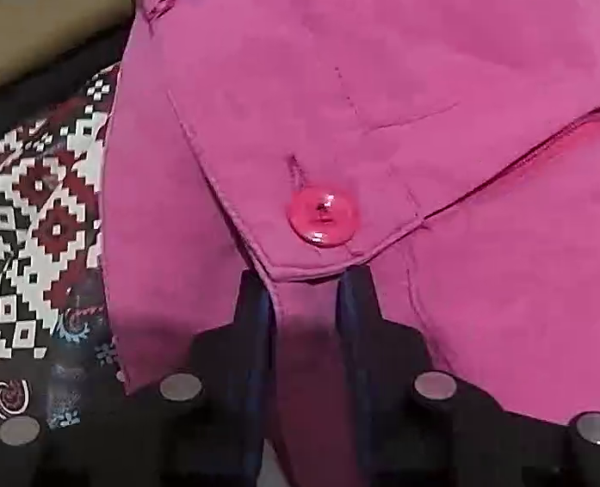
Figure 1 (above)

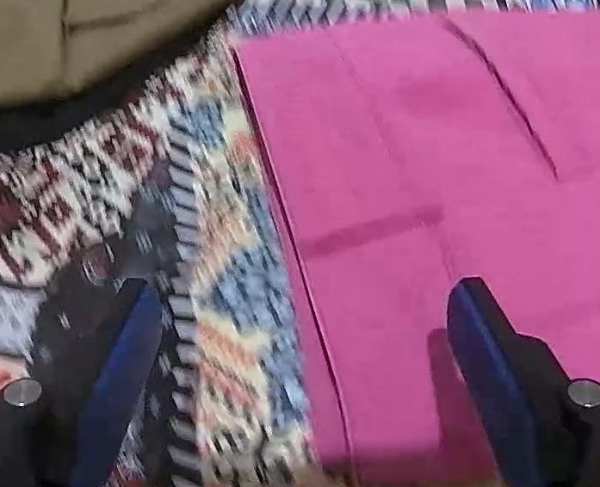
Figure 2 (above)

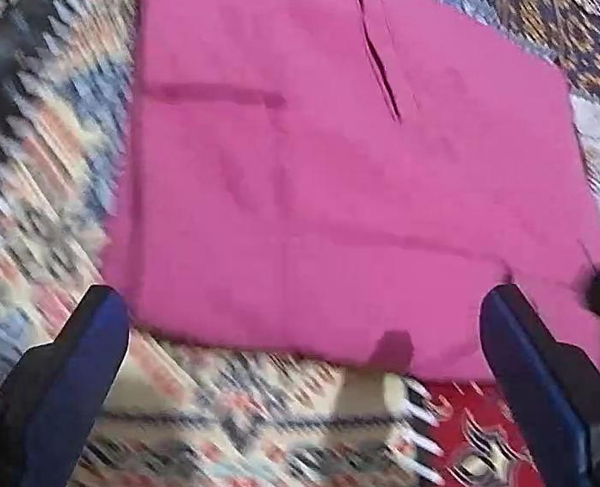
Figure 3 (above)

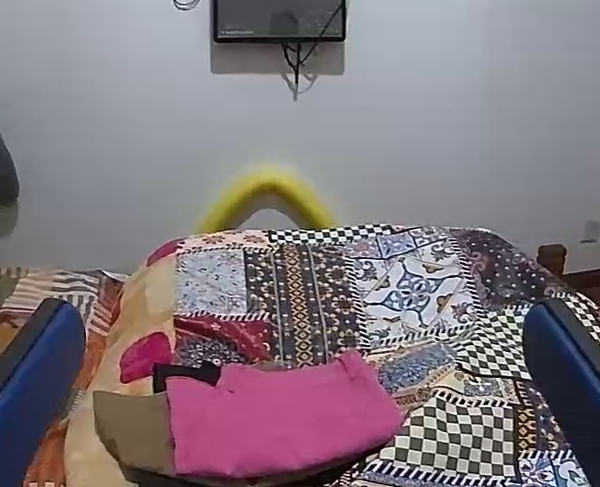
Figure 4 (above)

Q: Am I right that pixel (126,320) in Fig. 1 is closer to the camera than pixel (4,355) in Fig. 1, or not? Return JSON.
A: {"result": true}
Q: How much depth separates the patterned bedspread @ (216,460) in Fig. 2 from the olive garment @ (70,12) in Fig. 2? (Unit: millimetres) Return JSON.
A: {"result_mm": 169}
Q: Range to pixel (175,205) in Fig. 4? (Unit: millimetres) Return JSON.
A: {"result_mm": 1695}
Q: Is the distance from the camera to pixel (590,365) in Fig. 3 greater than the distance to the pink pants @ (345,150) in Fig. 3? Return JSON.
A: {"result": false}
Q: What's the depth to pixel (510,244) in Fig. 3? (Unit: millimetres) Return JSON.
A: {"result_mm": 228}
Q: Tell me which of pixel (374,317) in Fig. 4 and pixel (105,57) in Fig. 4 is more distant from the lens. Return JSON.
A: {"result": "pixel (105,57) in Fig. 4"}
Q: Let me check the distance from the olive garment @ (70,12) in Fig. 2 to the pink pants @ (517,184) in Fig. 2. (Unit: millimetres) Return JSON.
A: {"result_mm": 321}
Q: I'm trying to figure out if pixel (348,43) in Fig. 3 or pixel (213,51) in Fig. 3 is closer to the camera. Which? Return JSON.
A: {"result": "pixel (213,51) in Fig. 3"}
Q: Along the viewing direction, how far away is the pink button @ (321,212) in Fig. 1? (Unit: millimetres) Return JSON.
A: {"result_mm": 115}
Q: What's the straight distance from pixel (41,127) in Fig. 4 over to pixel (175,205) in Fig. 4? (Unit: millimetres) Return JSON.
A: {"result_mm": 517}
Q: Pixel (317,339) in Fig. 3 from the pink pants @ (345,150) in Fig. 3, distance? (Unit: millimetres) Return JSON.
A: {"result_mm": 74}
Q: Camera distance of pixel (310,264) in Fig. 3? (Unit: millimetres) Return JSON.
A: {"result_mm": 167}
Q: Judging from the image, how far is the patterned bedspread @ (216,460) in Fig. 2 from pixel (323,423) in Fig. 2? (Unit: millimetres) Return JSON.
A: {"result_mm": 38}
